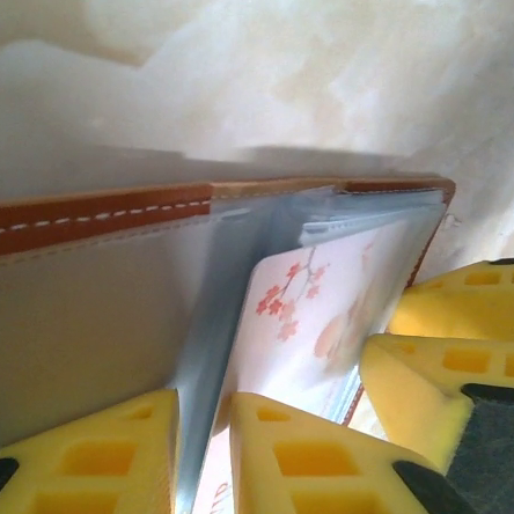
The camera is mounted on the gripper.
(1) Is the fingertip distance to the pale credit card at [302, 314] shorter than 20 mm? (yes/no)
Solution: No.
